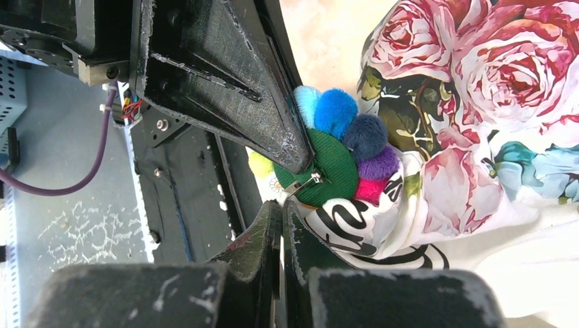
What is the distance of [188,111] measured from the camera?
0.452ft

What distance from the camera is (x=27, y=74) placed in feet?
1.795

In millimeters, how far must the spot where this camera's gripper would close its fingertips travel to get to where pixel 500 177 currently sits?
118

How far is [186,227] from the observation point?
1.008ft

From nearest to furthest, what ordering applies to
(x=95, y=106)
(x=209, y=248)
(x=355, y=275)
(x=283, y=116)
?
(x=355, y=275) → (x=283, y=116) → (x=209, y=248) → (x=95, y=106)

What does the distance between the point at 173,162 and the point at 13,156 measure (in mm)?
411

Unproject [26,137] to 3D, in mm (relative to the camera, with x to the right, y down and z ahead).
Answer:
(-481, -52, 532)

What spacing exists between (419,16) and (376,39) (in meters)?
0.023

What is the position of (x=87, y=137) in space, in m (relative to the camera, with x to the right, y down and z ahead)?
(-0.295, -0.042, 0.425)

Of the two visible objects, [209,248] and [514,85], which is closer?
[514,85]

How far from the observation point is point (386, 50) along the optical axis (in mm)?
148

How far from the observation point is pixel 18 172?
53.3 cm

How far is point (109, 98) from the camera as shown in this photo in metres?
0.399

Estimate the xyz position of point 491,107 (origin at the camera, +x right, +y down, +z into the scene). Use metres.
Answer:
(0.105, -0.030, 0.152)

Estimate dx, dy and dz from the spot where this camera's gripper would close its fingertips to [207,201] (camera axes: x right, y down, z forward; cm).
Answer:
(-7.8, 1.6, 14.8)

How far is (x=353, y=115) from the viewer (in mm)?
118

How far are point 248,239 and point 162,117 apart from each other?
0.931ft

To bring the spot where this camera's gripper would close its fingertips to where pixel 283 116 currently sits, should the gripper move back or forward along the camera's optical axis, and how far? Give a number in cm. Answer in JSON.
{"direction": "back", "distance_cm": 2.7}

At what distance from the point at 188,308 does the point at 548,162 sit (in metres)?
0.179

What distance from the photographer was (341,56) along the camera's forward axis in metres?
0.240

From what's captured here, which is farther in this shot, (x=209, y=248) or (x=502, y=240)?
(x=209, y=248)

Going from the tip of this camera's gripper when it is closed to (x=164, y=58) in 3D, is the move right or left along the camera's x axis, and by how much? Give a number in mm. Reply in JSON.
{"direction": "left", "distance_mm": 48}

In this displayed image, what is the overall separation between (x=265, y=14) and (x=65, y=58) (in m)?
0.226

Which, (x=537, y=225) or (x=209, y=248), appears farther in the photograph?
(x=209, y=248)

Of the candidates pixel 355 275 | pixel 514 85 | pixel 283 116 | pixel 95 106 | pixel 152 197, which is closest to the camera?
pixel 355 275

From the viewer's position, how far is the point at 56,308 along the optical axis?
3.1 centimetres

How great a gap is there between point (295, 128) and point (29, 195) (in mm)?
591
